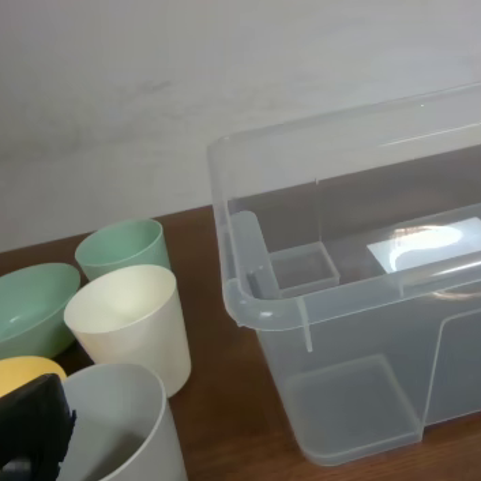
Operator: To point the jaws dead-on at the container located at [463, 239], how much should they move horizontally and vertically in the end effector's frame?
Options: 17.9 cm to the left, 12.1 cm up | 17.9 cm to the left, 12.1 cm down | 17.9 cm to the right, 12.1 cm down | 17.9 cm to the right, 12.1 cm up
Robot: 17.9 cm to the right, 12.1 cm down
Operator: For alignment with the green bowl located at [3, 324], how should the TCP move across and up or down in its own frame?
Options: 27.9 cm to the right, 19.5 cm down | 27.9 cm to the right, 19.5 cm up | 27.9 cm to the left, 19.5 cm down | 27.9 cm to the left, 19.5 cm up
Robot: 27.9 cm to the left, 19.5 cm down
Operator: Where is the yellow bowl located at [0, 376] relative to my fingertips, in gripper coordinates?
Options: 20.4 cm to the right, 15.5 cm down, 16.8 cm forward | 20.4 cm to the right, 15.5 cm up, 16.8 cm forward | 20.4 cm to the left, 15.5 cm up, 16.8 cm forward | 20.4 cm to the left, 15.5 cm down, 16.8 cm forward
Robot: 20.4 cm to the left, 15.5 cm down, 16.8 cm forward
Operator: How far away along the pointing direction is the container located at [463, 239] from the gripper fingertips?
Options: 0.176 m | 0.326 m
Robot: 0.326 m
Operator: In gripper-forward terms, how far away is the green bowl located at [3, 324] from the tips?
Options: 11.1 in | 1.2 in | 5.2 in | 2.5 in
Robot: 11.1 in
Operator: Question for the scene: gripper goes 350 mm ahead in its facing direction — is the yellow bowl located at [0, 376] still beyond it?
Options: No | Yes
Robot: No
